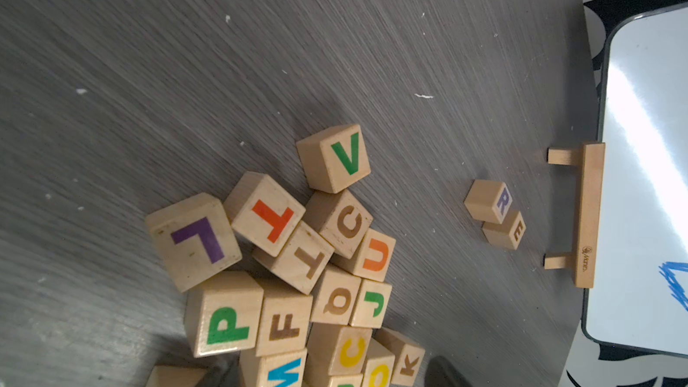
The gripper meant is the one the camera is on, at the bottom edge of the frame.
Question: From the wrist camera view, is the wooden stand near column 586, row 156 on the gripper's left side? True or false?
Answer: False.

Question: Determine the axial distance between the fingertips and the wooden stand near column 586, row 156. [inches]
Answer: 11.7

